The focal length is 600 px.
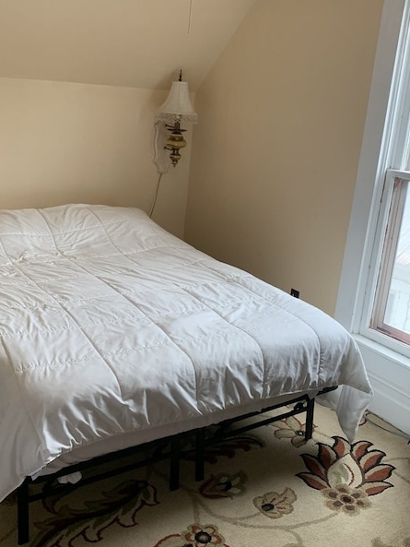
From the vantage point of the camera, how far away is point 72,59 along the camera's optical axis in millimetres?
3327

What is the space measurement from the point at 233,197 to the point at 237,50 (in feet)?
2.89

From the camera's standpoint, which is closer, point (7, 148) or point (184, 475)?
point (184, 475)

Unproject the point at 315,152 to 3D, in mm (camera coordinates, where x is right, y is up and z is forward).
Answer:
(575, 629, 3114)

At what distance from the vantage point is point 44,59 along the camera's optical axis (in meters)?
3.25

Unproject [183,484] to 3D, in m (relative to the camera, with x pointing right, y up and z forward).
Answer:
(-0.08, -0.82, 2.33)

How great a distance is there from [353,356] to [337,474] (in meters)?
0.49

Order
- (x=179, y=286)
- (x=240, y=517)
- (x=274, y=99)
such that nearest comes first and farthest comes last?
(x=240, y=517) < (x=179, y=286) < (x=274, y=99)

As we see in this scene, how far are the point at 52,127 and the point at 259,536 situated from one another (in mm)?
2495

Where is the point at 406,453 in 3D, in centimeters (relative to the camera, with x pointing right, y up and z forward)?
(89, -79, 268)

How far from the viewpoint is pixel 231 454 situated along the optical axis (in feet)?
8.35

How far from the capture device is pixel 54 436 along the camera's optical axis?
69.6 inches

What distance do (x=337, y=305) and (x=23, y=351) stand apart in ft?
5.63

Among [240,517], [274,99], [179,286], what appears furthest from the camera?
[274,99]

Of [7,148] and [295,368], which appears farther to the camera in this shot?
[7,148]

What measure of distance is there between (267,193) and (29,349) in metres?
1.89

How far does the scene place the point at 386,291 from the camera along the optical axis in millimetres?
2985

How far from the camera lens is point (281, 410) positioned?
2.92 metres

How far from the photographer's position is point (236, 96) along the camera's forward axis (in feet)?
11.8

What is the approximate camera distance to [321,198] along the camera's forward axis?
312 centimetres

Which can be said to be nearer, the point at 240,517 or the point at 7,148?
the point at 240,517

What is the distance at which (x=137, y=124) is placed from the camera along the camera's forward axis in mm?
3766

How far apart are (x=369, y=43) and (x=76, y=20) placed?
1.51 meters
